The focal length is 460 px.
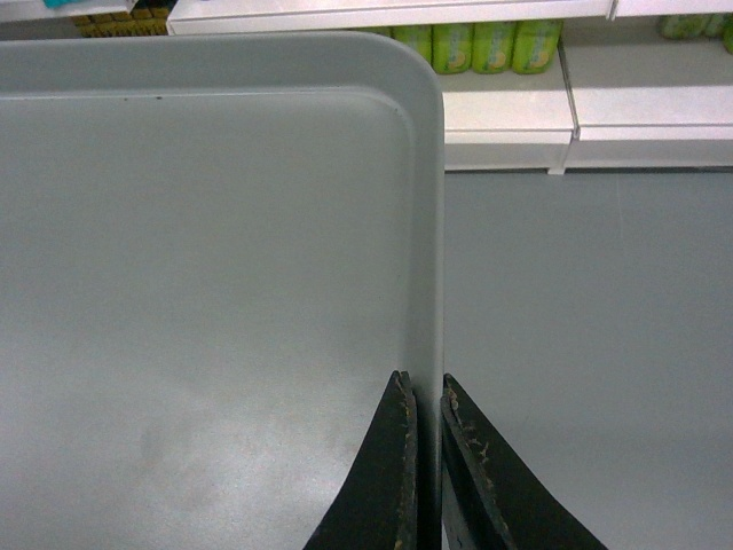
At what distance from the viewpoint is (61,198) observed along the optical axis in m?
0.142

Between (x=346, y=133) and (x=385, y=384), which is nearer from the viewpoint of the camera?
(x=385, y=384)

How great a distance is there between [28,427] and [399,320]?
3.83 inches

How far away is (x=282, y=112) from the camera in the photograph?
149 millimetres

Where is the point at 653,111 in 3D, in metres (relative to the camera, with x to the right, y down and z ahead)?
(0.628, -0.387, 1.030)

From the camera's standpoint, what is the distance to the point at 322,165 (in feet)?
0.454

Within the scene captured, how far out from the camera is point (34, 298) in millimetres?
130

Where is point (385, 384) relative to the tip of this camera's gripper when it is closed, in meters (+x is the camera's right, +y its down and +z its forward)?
(-0.006, 0.002, 0.013)

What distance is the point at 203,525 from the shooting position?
99 mm

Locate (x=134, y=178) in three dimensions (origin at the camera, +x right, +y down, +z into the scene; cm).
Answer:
(-7.3, -3.2, 14.0)

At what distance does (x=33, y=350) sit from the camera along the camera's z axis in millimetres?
122

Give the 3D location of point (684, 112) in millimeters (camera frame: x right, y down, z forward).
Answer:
(691, -380, 1019)

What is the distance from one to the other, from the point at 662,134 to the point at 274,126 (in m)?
1.134

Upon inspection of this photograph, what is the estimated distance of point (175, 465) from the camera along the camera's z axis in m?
0.102

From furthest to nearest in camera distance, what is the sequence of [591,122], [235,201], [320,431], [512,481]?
[591,122] → [235,201] → [320,431] → [512,481]

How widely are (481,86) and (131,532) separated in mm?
1212

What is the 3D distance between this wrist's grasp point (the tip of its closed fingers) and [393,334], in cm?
1.5

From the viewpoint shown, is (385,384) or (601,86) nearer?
(385,384)

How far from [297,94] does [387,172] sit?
1.78 inches

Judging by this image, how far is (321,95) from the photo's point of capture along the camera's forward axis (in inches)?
5.92

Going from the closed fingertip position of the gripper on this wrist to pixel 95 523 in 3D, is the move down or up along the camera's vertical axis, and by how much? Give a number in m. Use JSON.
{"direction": "down", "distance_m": 0.032}

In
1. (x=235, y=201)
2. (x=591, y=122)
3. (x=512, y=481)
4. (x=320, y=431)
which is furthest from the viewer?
(x=591, y=122)

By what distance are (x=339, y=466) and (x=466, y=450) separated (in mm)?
38

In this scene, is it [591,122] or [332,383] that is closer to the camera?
[332,383]

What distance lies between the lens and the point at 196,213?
0.131 meters

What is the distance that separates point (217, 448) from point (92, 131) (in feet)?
0.381

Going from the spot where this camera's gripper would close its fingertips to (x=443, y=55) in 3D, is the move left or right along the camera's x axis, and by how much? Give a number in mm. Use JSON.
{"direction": "right", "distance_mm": 161}
